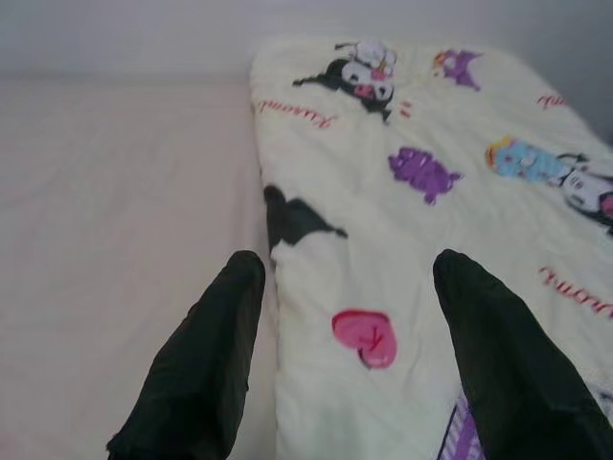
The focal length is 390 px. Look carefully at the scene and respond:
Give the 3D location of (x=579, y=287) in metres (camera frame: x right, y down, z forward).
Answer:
(0.336, 0.073, 0.481)

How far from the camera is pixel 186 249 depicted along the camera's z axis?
543 mm

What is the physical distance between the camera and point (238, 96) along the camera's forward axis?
820 mm

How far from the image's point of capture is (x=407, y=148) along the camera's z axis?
2.106 feet

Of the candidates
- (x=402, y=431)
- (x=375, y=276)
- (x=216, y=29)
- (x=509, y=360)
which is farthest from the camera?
(x=216, y=29)

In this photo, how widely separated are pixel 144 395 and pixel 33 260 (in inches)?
22.47

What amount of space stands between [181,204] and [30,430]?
33.1 centimetres

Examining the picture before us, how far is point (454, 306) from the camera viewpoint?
0.093 m

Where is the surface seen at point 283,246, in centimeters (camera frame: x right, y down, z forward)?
(-3.3, 2.3, 49.0)

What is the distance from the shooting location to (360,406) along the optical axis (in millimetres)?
358

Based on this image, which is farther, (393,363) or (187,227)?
(187,227)

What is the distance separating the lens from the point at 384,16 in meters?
0.824

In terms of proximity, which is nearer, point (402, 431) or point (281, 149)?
point (402, 431)

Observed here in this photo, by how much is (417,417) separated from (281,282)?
198 mm

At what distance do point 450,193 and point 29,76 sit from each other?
0.912 metres

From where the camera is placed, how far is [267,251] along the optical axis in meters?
0.538

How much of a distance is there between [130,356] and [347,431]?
0.842 ft

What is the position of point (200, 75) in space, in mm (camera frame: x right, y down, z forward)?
(-246, -345, 871)

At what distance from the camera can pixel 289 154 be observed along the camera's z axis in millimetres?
607

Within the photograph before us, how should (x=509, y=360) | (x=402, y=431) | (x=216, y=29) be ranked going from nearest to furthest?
(x=509, y=360) < (x=402, y=431) < (x=216, y=29)

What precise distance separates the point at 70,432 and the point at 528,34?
43.41 inches

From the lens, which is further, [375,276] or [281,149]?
[281,149]

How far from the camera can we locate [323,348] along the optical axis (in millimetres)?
389
